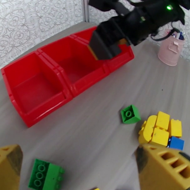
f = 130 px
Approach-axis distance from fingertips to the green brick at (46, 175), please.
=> 4.6 cm
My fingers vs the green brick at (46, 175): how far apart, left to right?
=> 5.7 cm to the left
